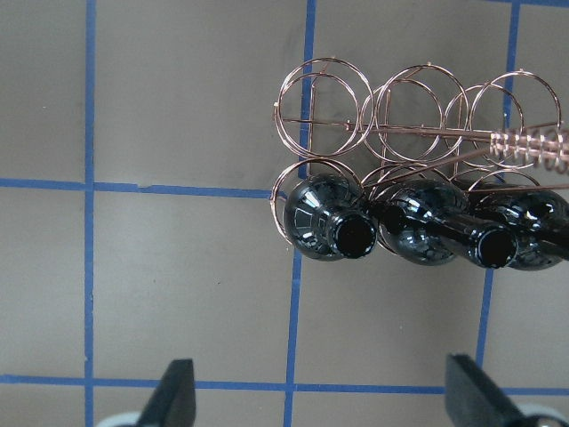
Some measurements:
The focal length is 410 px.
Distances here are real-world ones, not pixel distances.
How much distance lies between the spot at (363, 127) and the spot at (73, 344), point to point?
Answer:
42.8 cm
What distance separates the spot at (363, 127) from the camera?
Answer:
47.2 cm
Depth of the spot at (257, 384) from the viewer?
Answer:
50.8 cm
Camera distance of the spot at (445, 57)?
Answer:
47.4 cm
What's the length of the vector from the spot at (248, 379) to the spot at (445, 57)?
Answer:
45.0 cm
